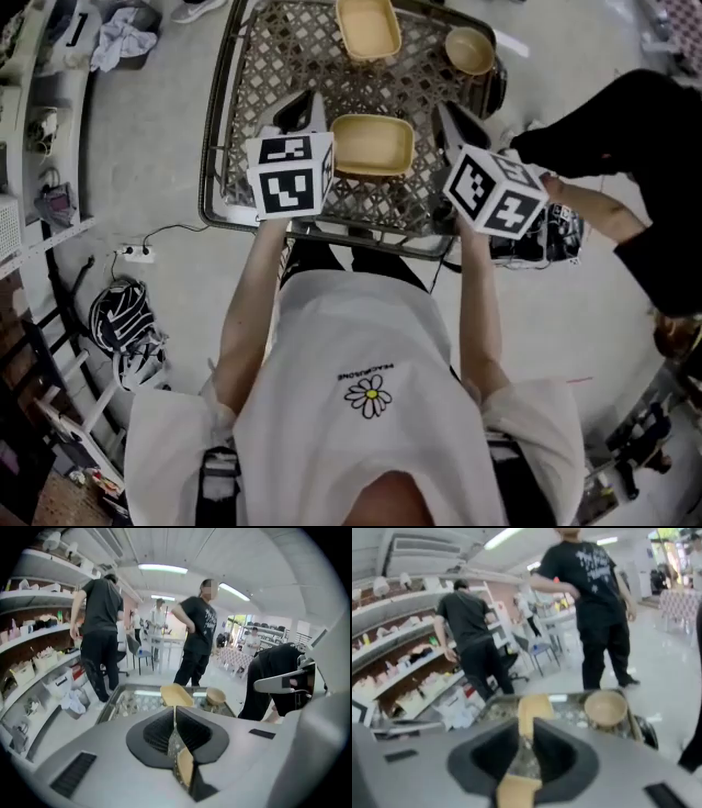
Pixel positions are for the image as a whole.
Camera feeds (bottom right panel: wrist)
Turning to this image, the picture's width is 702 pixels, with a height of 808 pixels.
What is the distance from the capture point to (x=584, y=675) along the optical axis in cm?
87.9

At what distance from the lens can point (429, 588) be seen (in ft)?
3.964

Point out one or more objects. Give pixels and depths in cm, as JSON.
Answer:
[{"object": "bowl", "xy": [605, 709], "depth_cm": 31.7}]

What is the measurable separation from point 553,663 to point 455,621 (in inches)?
65.26

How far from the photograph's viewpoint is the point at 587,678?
2.862 ft

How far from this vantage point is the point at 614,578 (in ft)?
1.669

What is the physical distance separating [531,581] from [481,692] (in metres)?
1.072

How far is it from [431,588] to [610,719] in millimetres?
2350

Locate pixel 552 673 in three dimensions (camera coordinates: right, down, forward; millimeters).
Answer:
(402, 95, 1831)

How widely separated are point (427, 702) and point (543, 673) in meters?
1.696

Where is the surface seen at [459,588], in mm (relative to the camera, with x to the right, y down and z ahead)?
(-731, -846, 995)

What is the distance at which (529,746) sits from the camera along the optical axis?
1.104 ft

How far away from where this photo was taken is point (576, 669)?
5.493 feet

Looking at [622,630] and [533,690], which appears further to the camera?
[533,690]

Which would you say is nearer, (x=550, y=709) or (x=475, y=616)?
(x=550, y=709)

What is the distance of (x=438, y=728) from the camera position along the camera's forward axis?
0.515 feet

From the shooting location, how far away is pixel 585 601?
60.1 centimetres

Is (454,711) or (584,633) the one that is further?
(454,711)
